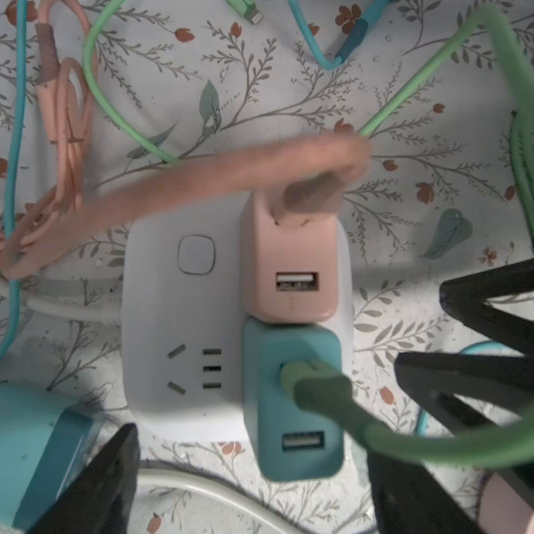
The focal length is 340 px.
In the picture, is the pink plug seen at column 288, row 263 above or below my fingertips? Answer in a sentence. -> The pink plug seen at column 288, row 263 appears above the fingertips in the picture.
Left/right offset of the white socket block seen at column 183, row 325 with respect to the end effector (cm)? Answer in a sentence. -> The lateral offset of the white socket block seen at column 183, row 325 from the gripper fingertips is 2.4cm to the left.
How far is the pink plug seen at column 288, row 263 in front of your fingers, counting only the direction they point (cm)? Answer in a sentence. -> Only counting the approach direction, the pink plug seen at column 288, row 263 is forward of the fingertip plane by 2.3cm.
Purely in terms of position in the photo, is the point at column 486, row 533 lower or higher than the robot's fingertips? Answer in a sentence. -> In the photo, the point at column 486, row 533 appears lower than the robot's fingertips.
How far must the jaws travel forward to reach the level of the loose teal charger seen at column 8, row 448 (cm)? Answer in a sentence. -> Projected onto the approach axis, the distance from the fingertips to the loose teal charger seen at column 8, row 448 comes to 2.3cm.
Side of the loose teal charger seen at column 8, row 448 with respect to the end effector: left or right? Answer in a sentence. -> To grasp the loose teal charger seen at column 8, row 448, the jaws have to slide left.
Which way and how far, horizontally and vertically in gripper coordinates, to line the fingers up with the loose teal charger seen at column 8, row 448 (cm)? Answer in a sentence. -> The alignment correction needed for the loose teal charger seen at column 8, row 448 in gripper coordinates is 9.3cm to the left and 3.4cm down.
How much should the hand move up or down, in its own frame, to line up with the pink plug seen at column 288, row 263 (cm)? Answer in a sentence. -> The gripper's vertical error to the pink plug seen at column 288, row 263, expressed in its own frame, is 4.1cm up.
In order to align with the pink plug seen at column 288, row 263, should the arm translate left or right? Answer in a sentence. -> The pink plug seen at column 288, row 263 lies to the gripper's right.
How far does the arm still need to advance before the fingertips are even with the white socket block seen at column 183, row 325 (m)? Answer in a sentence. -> In the gripper's forward direction, the gap from the tips to the white socket block seen at column 183, row 325 measures 0.039m.
